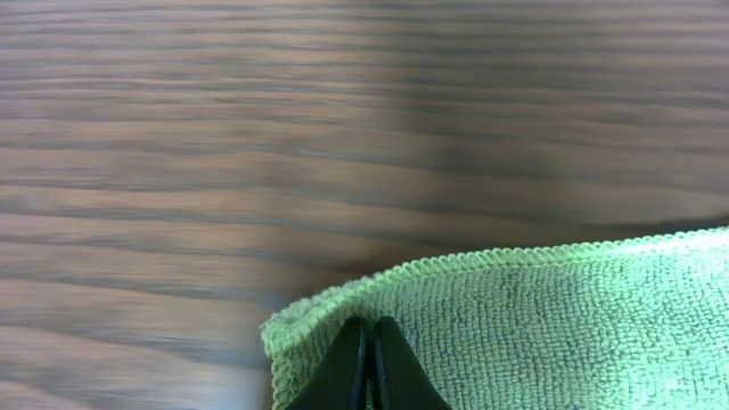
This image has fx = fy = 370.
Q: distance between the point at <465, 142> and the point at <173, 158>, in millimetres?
about 90 millimetres
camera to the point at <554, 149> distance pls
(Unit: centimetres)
about 11.1 centimetres
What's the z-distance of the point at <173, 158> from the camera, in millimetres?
about 115 millimetres
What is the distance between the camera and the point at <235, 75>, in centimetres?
about 12.1 centimetres
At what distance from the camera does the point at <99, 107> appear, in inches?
about 4.7 inches
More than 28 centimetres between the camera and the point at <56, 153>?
no
